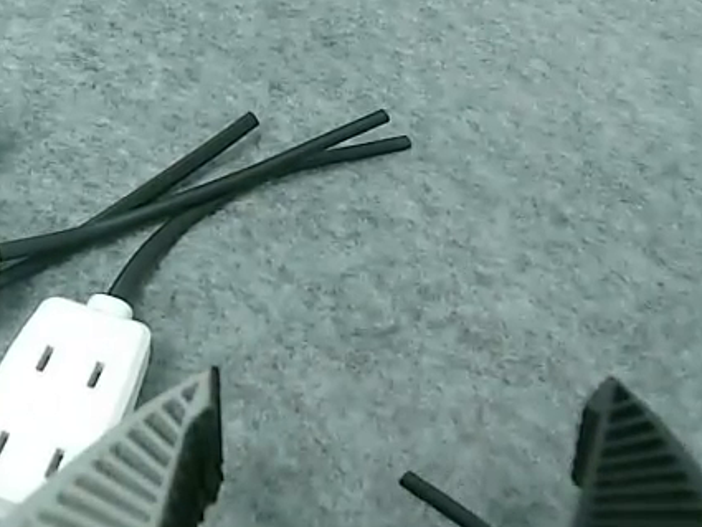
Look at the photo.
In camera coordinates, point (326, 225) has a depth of 8 in.
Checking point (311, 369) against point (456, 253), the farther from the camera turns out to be point (456, 253).
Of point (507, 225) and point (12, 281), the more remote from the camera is point (507, 225).
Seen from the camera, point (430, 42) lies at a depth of 10 in.
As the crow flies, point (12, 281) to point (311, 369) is 3 in.
